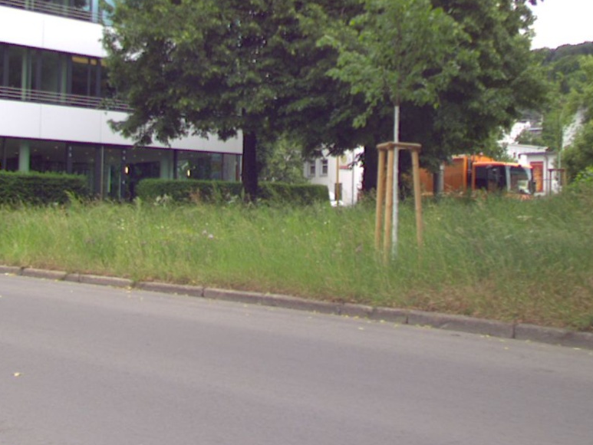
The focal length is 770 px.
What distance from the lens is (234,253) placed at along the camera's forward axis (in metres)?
10.7

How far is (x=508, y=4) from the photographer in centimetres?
2300

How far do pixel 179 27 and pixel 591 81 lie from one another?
45302 millimetres

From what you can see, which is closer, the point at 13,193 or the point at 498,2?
the point at 498,2

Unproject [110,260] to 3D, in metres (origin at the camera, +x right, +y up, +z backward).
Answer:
(-2.83, -0.55, -11.54)

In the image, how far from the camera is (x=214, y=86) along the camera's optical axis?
2213 centimetres

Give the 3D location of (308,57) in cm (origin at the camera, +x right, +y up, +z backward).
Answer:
(29, 417, -1965)

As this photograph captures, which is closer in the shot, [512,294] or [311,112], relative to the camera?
[512,294]

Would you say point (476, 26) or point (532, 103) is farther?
point (532, 103)

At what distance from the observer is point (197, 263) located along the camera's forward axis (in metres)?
10.5

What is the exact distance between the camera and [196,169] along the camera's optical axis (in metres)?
44.2

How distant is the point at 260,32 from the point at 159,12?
279 centimetres

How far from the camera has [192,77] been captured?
20.3m

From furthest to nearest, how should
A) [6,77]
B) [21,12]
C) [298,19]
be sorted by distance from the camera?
[6,77] → [21,12] → [298,19]

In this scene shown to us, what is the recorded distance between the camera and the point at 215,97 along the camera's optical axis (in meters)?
20.7

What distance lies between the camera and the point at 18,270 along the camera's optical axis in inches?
483

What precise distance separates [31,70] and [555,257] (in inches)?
1253

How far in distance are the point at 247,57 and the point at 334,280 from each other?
42.1 feet

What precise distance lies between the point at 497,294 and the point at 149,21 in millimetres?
15812

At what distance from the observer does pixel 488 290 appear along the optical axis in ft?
26.4

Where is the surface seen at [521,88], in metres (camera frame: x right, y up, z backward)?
(6.27, 3.66, -21.74)

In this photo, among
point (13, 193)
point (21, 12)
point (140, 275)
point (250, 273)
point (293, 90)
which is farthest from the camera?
point (21, 12)

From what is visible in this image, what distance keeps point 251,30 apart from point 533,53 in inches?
320
